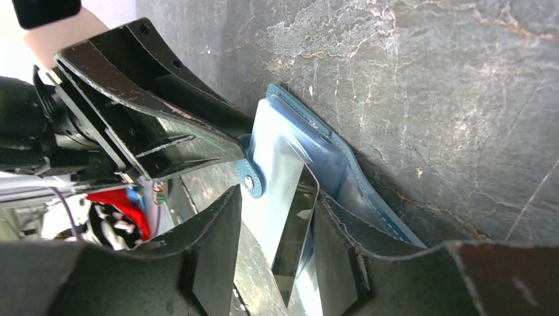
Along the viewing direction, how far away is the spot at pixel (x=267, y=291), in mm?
About 234 mm.
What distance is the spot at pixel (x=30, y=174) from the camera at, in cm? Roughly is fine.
The depth is 30 cm.
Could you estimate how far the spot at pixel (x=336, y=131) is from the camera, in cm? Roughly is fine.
Estimated at 14 cm.
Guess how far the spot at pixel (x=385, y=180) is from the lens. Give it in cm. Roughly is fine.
The spot at pixel (x=385, y=180) sits about 12 cm away.
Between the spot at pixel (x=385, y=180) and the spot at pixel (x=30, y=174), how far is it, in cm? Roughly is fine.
Looks like 36 cm.
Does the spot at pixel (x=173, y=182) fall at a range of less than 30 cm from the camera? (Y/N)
N
